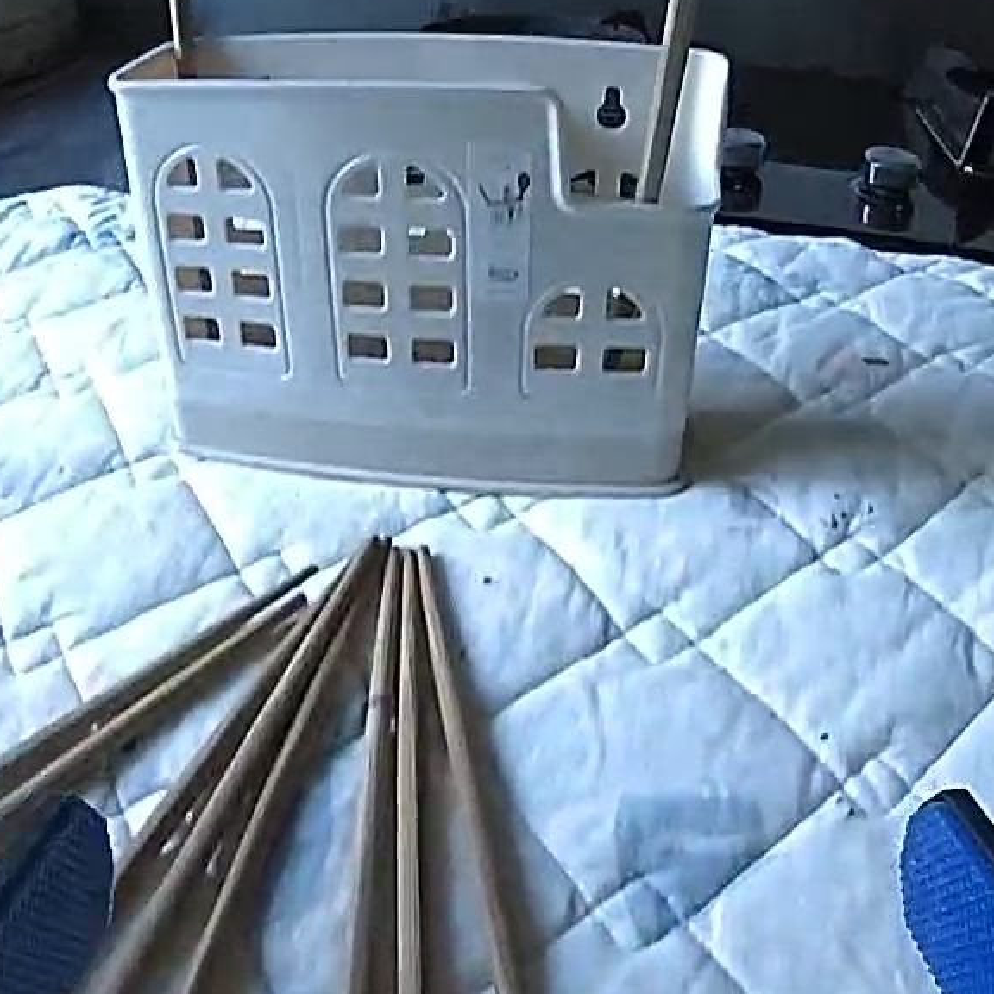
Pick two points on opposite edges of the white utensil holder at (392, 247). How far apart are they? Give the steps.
Physical size ≈ 15.9 cm
Edge pixels: (398, 480), (422, 34)
Size in the image = sqrt((422 - 398)^2 + (480 - 34)^2) = 447 px
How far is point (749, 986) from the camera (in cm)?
22.6
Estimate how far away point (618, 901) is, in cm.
24.6
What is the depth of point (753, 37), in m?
0.96
